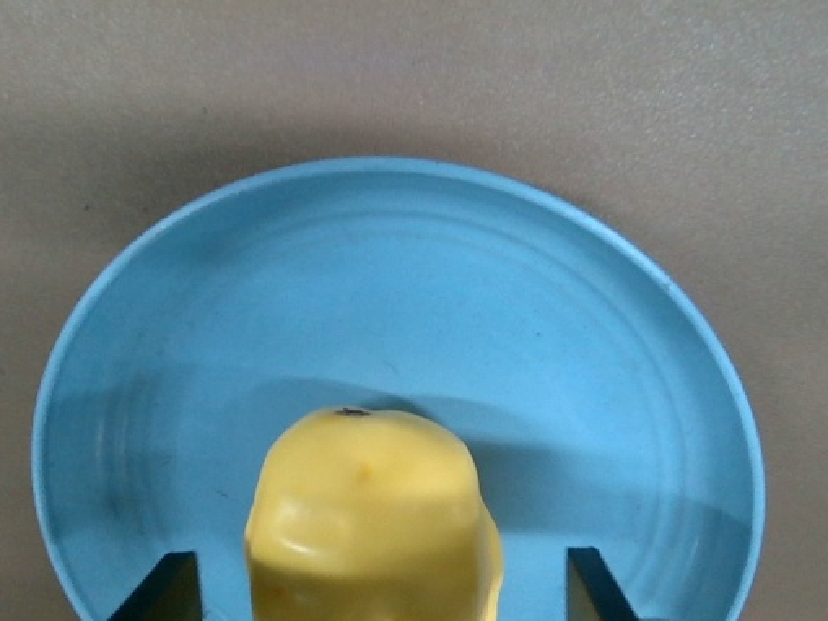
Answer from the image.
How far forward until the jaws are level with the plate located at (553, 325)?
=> Looks like 0.5 inches.
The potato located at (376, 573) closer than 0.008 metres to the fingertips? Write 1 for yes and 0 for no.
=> 0
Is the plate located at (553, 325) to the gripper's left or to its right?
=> It's right for the plate located at (553, 325).
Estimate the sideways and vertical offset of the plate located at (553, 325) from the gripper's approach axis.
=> Go 1.8 inches right and 2.5 inches up.
